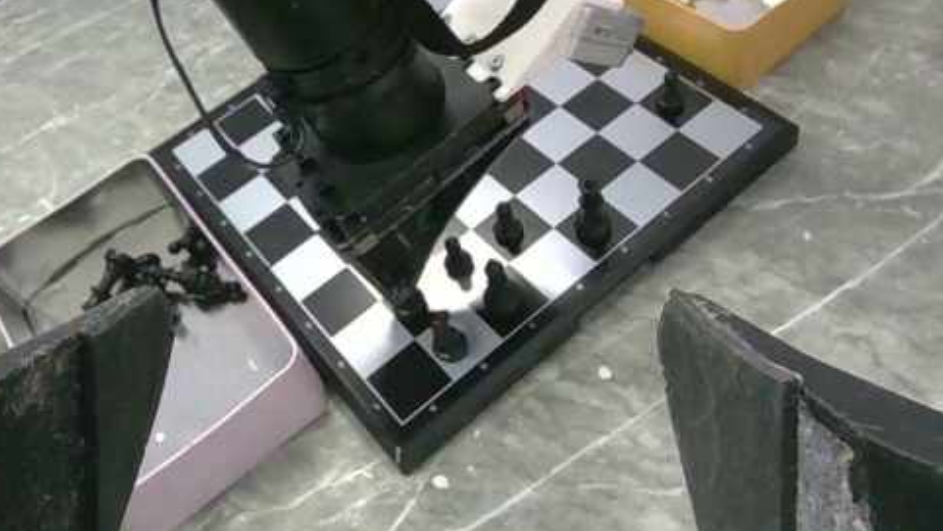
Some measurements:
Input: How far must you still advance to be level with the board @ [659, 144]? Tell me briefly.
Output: 25.2 centimeters along the approach axis.
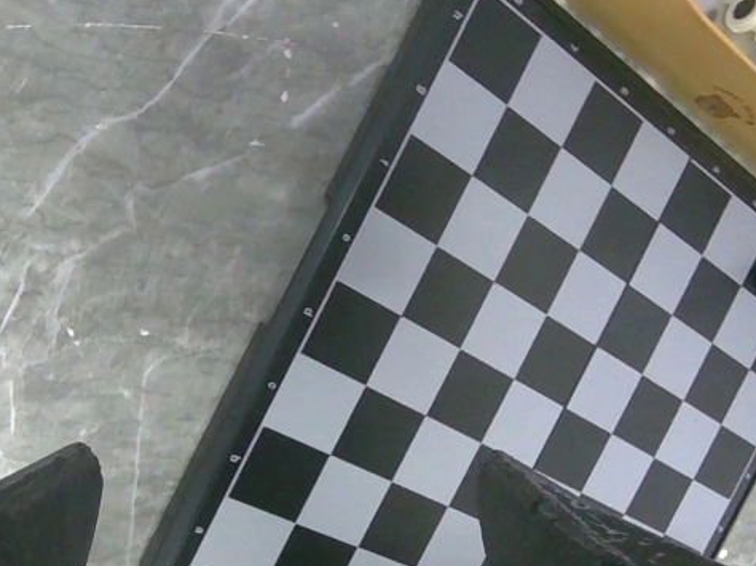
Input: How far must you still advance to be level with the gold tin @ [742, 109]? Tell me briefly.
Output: 20.1 centimeters along the approach axis.
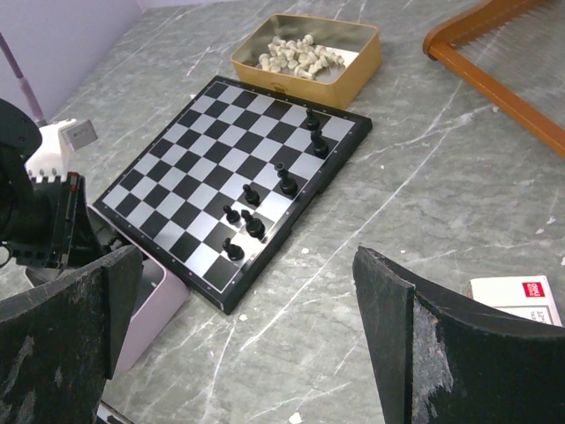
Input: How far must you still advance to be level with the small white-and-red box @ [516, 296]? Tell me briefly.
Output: 5.4 centimeters along the approach axis.
